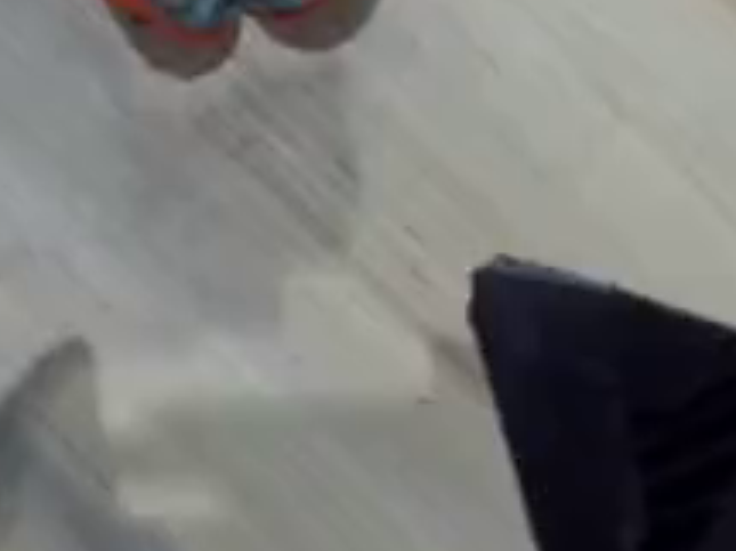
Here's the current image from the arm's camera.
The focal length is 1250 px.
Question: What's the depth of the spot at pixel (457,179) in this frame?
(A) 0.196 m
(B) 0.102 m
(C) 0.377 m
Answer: (C) 0.377 m

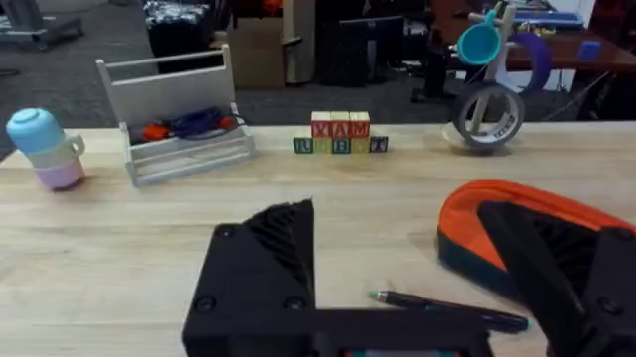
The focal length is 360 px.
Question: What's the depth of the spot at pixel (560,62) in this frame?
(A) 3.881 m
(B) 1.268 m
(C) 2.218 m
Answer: (B) 1.268 m

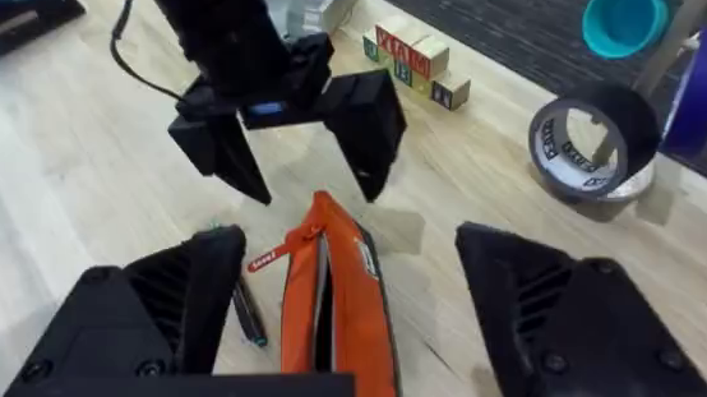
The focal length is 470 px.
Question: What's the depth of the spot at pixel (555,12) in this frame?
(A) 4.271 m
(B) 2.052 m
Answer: (B) 2.052 m

